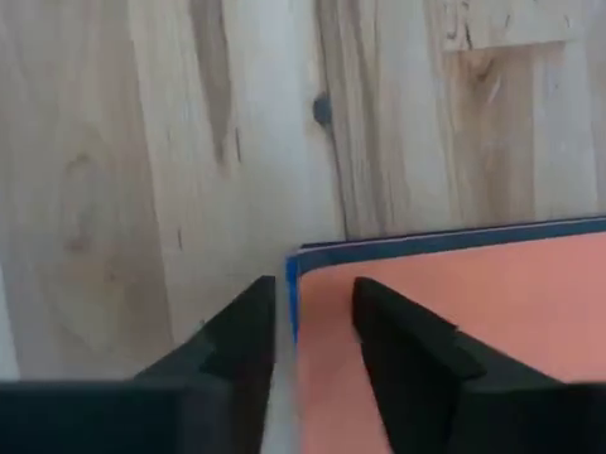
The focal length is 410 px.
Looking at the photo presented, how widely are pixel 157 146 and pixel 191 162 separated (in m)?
0.010

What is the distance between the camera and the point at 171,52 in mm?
112

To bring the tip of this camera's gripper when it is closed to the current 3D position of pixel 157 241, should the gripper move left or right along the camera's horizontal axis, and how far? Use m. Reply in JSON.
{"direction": "left", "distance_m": 0.047}

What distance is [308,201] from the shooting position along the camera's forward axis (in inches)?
4.65

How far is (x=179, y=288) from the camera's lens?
0.115 meters

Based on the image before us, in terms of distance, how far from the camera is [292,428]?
0.390ft

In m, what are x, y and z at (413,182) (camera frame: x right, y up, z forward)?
(0.032, 0.013, 0.121)

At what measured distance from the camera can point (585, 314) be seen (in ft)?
0.408

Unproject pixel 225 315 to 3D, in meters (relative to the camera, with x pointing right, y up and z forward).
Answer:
(-0.015, -0.017, 0.077)

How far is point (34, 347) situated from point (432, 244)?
0.380 ft

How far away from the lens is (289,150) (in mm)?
117

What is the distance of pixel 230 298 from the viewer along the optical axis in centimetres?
11.6

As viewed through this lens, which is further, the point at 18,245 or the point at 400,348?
the point at 18,245

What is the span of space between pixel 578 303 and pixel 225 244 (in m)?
0.106

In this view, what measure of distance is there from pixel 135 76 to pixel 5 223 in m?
0.054

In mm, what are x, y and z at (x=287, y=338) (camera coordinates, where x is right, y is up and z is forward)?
(-5, -32, 118)

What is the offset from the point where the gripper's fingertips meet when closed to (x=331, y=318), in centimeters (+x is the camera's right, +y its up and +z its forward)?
(0.2, -0.7, 0.5)

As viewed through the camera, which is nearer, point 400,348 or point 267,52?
point 400,348

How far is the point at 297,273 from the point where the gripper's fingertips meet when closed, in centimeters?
1.0

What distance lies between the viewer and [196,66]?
4.46 inches

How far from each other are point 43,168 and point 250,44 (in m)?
0.067

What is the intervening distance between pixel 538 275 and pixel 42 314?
0.468 feet

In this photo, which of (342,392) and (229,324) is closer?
(229,324)

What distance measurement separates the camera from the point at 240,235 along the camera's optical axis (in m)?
0.116

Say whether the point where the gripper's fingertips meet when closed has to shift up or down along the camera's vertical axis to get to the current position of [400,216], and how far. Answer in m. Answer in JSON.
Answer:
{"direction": "up", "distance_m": 0.022}
